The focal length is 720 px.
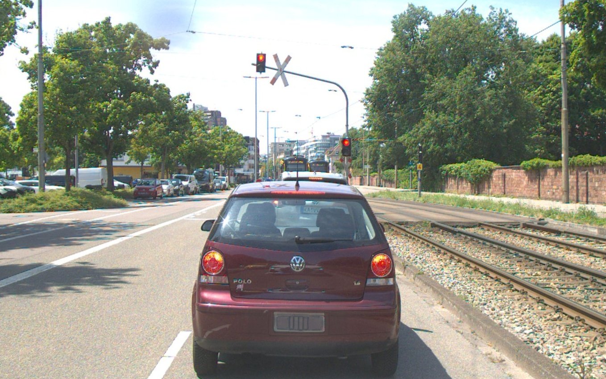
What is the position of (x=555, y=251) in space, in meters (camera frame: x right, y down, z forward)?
(5.45, 1.28, 15.61)

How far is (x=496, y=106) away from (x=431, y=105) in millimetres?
7585

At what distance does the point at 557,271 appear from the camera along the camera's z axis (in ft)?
41.0

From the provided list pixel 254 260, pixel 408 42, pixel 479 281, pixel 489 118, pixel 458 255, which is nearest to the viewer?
pixel 254 260

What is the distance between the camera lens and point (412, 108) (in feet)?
234

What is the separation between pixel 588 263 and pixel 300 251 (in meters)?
9.82

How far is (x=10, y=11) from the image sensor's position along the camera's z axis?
2324cm

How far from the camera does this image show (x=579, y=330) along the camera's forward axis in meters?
7.63

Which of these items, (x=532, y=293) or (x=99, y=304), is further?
(x=532, y=293)

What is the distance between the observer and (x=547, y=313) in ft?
28.3

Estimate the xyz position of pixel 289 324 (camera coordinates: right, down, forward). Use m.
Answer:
(-0.09, 0.90, 5.04)

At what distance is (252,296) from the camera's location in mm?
5214

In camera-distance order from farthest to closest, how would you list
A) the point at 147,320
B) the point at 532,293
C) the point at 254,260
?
1. the point at 532,293
2. the point at 147,320
3. the point at 254,260

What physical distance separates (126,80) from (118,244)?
35.1 metres

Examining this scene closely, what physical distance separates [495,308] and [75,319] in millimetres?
4833

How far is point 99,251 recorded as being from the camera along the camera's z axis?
14.5 m

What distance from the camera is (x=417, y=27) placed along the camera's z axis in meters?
72.7

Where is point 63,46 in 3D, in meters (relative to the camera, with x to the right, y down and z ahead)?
(-13.60, -7.71, 40.70)

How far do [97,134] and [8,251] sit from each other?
34937 mm

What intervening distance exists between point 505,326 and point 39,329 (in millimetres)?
4640

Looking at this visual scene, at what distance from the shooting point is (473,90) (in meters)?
69.3

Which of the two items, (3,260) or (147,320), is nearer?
(147,320)

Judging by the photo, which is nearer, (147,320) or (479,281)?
(147,320)
